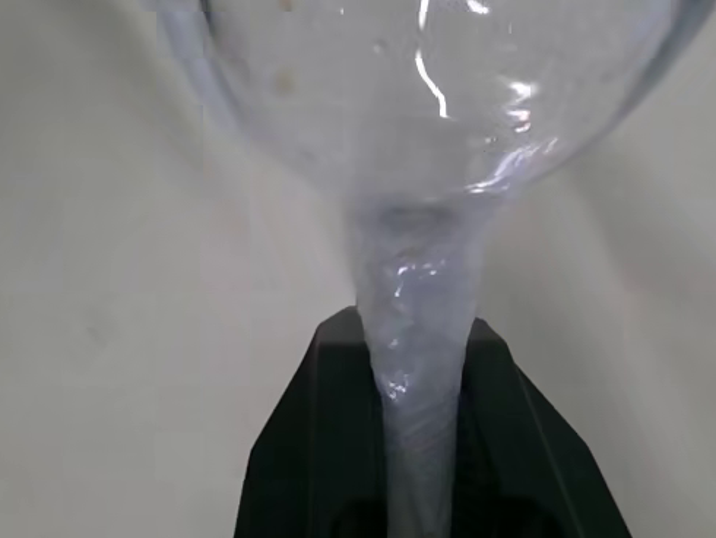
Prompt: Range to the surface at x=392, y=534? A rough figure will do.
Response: about 7 cm

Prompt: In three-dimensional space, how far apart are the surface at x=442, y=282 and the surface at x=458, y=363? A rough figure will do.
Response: about 1 cm

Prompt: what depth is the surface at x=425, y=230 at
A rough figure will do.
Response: about 8 cm

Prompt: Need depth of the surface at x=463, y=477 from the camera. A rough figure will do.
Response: about 7 cm

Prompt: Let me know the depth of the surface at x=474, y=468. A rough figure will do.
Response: about 6 cm

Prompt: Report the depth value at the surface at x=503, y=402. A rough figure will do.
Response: about 7 cm

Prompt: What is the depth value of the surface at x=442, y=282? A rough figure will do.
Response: about 7 cm

